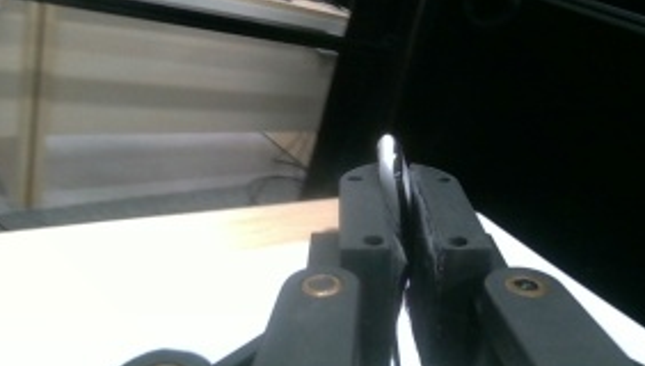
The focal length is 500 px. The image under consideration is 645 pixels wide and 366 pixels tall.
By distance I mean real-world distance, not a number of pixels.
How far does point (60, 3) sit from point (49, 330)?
0.759m

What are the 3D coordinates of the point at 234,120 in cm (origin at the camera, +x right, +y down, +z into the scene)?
(-29.9, -21.6, 172.2)

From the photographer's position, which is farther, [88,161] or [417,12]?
[88,161]

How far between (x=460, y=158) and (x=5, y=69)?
1232 mm

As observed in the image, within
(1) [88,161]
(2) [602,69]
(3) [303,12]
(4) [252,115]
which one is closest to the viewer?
(2) [602,69]

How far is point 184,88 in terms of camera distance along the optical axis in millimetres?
1541

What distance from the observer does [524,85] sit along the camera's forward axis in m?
1.342

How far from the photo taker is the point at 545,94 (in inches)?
51.20

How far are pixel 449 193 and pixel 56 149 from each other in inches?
62.60

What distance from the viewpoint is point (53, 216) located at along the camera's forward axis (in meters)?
1.454

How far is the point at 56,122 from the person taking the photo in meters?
1.364

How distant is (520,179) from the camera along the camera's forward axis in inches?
53.90

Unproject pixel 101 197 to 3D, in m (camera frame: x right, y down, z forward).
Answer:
(-0.683, 0.046, 1.578)

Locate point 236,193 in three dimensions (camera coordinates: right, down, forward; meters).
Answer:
(-0.320, 0.039, 1.897)

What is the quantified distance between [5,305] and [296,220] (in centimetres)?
30.4

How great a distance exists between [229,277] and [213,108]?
4.215 feet

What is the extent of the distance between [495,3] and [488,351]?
1500 millimetres

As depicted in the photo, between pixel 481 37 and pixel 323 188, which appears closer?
pixel 481 37

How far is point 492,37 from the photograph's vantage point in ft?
4.614

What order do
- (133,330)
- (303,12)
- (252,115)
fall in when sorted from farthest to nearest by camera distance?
1. (252,115)
2. (303,12)
3. (133,330)

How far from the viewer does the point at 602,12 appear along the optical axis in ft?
3.810

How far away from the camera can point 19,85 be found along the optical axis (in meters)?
1.251

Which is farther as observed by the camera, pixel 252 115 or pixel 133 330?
pixel 252 115
